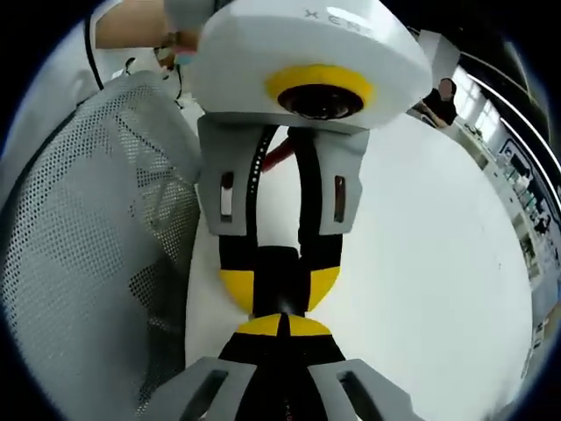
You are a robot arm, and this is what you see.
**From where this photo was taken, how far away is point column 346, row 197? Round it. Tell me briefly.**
From where the picture was taken, point column 346, row 197 is about 10 centimetres away.

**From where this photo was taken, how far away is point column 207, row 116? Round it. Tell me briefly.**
From where the picture was taken, point column 207, row 116 is about 7 centimetres away.

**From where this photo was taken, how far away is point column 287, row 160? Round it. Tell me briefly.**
From where the picture was taken, point column 287, row 160 is about 25 centimetres away.

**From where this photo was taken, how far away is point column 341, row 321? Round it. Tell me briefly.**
From where the picture was taken, point column 341, row 321 is about 14 centimetres away.

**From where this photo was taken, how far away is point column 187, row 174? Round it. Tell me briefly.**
From where the picture was taken, point column 187, row 174 is about 20 centimetres away.

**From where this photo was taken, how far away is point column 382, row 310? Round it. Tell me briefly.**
From where the picture was taken, point column 382, row 310 is about 15 centimetres away.

